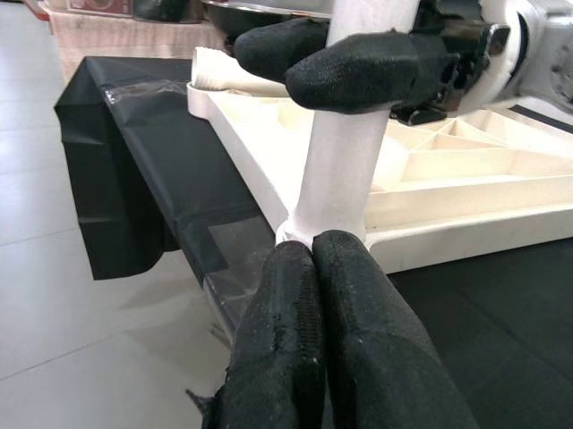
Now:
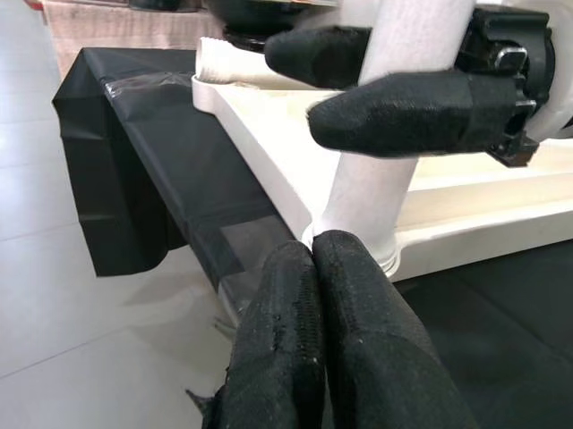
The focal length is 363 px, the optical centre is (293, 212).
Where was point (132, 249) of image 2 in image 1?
[129, 254]
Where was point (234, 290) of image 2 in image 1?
[217, 286]
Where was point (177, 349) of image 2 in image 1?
[173, 354]
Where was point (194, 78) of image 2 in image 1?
[189, 85]
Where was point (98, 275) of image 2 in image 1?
[95, 279]
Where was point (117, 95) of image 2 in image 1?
[116, 101]
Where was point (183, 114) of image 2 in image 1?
[179, 120]
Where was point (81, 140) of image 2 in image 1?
[81, 145]
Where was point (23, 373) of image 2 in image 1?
[19, 375]
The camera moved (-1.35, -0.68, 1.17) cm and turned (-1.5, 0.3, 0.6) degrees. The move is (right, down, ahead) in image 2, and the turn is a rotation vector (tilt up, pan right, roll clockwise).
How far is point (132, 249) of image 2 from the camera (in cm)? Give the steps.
Match in image 1: (129, 254)
Lens distortion: small
Corrected for the turn = (129, 254) rotated by (1.5, -0.3, -0.6) degrees = (128, 246)
Shift in x = 128 − 132 = -4 px, too small to triangulate
Depth ≈ 83.0 cm
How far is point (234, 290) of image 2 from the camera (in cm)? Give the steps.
Match in image 1: (217, 286)
Lens distortion: small
Corrected for the turn = (217, 286) rotated by (1.5, -0.3, -0.6) degrees = (216, 277)
Shift in x = 216 − 234 = -18 px
Pixels from centre = 216 − 293 = -77 px
Depth = (focal length × move right − pixels from centre × move ahead) / shift = (363 × (-1.35) − (-77) × 1.17) / (-18) = (-490.05 − (-90.09)) / (-18) = -399.96 / (-18) = 22.2 cm
